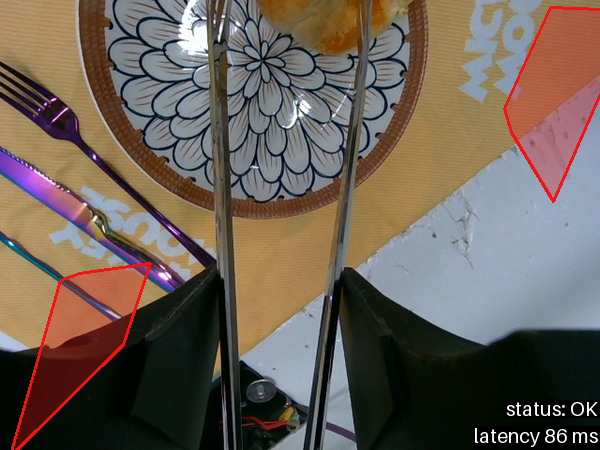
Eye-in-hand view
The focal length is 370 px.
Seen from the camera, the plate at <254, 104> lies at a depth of twenty-five centimetres.
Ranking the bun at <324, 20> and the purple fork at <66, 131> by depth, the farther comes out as the purple fork.
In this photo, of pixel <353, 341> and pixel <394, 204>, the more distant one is pixel <394, 204>.
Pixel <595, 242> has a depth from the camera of thirty-six centimetres.
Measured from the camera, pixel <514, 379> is four centimetres away.
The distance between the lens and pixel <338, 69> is twenty-five centimetres.
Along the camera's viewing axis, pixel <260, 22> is twenty-three centimetres out.
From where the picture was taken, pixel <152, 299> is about thirty-one centimetres away.
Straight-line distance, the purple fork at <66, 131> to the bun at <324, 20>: eighteen centimetres.
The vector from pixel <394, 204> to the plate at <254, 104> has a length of fourteen centimetres.
